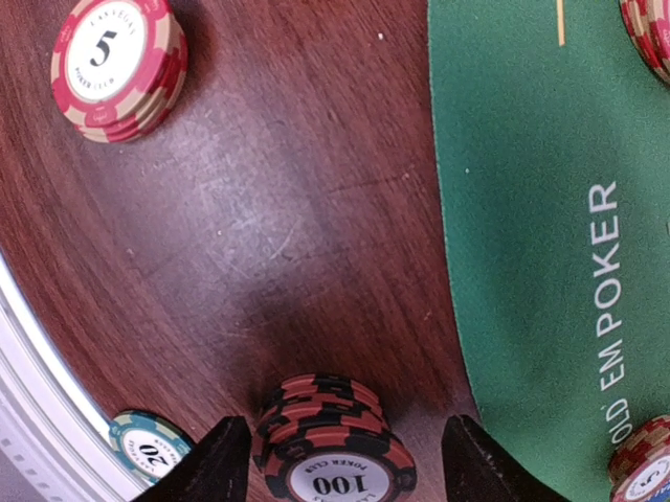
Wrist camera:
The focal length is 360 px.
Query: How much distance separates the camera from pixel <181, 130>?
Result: 81mm.
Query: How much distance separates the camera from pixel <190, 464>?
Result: 65mm.
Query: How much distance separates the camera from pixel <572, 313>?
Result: 86mm.
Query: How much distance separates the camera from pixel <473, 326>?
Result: 89mm.
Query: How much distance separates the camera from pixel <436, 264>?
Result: 87mm.
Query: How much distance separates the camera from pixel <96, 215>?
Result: 88mm.
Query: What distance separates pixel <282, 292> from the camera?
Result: 90mm.
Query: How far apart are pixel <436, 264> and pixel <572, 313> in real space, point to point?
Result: 45mm.
